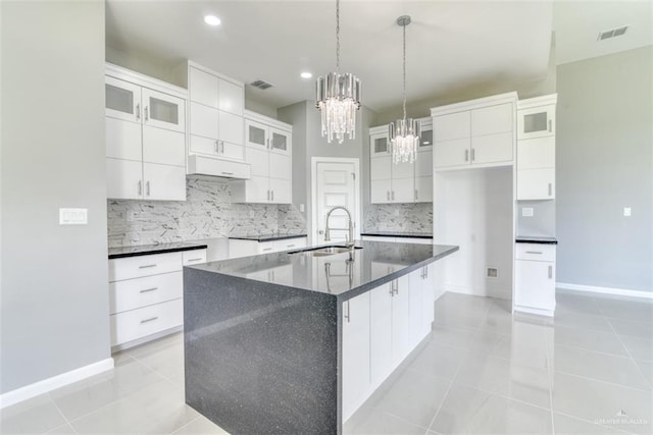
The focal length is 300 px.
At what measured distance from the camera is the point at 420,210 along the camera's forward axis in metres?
4.82

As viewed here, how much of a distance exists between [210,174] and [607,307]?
4.99 metres

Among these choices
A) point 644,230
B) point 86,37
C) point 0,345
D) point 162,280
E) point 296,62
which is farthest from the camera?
point 644,230

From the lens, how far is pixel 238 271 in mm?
1656

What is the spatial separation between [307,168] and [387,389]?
10.5 feet

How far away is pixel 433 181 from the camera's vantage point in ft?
14.0

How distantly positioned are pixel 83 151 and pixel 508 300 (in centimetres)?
489

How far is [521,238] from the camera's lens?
3.61 m

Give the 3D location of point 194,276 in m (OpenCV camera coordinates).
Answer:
(-0.78, 0.35, 1.79)

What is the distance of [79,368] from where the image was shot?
221 centimetres

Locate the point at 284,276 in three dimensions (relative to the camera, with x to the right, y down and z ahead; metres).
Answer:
(-0.21, 0.30, 1.52)

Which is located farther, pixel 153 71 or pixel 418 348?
pixel 153 71

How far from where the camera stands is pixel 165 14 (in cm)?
256

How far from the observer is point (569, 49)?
408cm

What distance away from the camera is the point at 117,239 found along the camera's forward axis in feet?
9.98

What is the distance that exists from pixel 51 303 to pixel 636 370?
424 cm

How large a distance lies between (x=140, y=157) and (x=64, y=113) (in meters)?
0.77

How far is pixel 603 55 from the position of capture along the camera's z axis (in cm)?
415

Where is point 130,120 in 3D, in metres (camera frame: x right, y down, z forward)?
(-1.83, -0.90, 2.82)

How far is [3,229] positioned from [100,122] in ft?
3.14

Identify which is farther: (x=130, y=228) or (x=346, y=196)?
(x=346, y=196)

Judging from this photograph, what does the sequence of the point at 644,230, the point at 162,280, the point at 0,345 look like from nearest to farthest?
the point at 0,345 < the point at 162,280 < the point at 644,230

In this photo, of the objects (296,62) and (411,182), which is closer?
(296,62)
